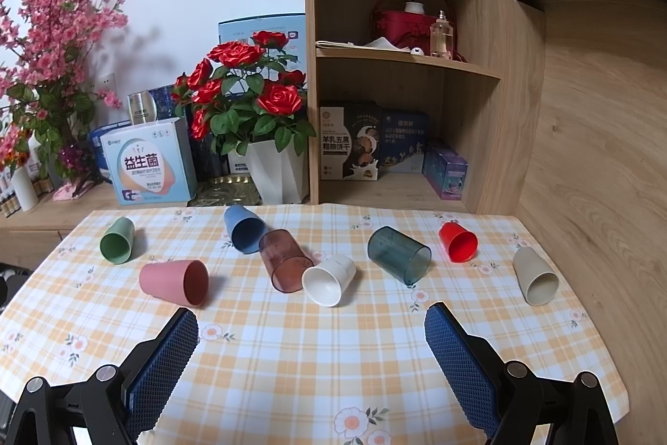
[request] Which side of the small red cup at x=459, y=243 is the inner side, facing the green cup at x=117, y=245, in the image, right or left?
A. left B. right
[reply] A
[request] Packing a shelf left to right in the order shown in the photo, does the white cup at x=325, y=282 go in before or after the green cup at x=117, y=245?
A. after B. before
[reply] A
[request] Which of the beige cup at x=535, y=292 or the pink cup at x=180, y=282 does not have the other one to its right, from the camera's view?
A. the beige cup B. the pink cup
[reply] A
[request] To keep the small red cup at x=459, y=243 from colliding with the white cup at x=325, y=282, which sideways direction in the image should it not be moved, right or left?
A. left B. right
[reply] A
